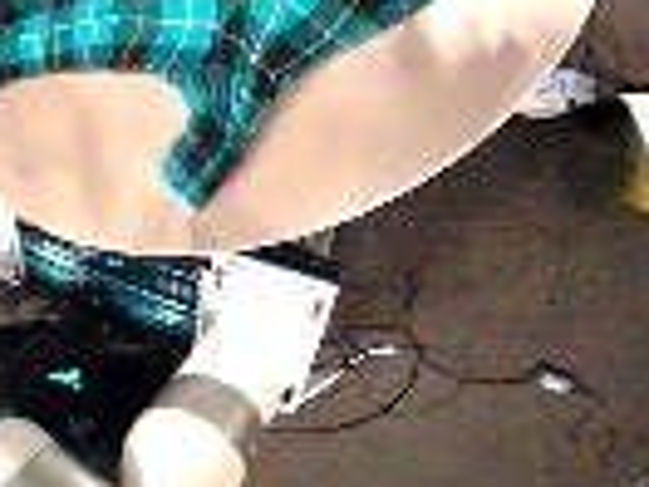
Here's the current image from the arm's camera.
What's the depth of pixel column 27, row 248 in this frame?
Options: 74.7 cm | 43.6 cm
43.6 cm
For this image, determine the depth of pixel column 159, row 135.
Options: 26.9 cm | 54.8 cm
26.9 cm
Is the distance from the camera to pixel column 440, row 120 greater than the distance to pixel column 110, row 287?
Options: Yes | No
No
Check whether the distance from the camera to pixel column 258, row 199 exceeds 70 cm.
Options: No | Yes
No
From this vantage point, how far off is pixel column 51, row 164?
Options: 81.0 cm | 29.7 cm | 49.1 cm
29.7 cm
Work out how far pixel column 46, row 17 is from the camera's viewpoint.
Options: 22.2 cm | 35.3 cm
22.2 cm
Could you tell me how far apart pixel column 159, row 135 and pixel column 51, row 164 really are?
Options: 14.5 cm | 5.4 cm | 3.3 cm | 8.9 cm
14.5 cm
